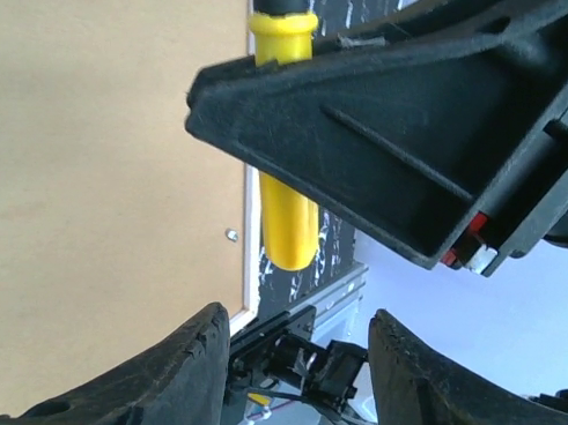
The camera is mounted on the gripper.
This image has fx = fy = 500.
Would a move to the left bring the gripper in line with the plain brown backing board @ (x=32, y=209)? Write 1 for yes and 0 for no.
1

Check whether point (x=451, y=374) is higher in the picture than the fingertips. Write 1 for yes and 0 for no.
0.

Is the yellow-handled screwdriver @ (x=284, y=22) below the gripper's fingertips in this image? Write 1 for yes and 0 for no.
0.

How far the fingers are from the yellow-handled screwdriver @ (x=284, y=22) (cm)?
About 8 cm from the yellow-handled screwdriver @ (x=284, y=22).

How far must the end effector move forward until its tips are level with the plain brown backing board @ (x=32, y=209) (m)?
0.12 m.

